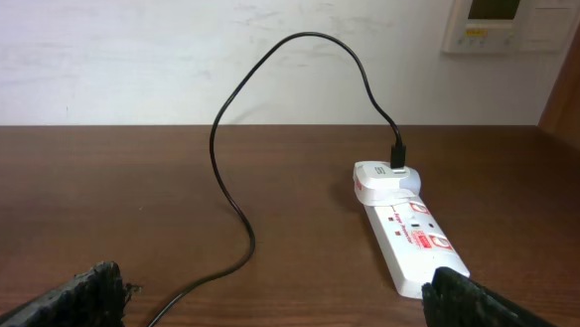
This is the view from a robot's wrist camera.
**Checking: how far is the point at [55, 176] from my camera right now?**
The estimated depth of the point at [55, 176] from the camera is 44.1 centimeters.

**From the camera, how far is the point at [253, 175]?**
The camera sees the point at [253, 175] at a depth of 46.1 centimeters.

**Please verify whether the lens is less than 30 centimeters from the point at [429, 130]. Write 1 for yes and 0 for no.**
0

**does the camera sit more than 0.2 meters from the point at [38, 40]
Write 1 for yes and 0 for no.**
1

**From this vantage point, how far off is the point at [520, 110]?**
From where the picture was taken, the point at [520, 110] is about 63.8 centimeters away.

